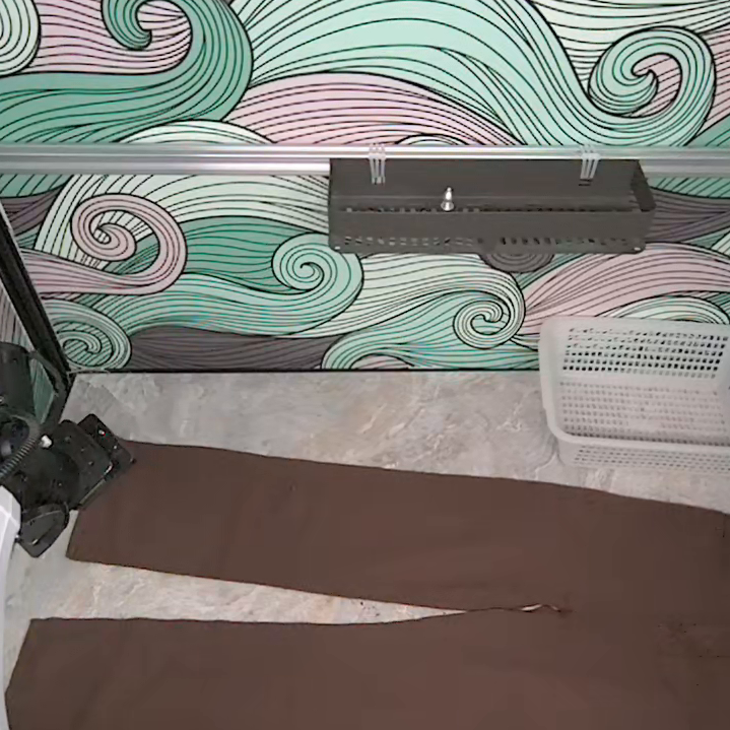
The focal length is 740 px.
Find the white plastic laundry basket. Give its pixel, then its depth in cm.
(619, 397), 121.6 cm
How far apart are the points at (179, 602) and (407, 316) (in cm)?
57.4
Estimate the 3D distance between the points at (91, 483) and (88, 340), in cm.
65.1
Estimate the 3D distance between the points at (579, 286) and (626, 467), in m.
0.300
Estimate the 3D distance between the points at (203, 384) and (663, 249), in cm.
75.9
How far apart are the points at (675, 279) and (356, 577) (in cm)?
68.9
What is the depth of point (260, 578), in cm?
98.9
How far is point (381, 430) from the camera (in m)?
1.174
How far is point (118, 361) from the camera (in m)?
1.279
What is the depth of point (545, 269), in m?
1.157
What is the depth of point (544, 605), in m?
0.960
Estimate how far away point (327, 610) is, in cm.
96.8
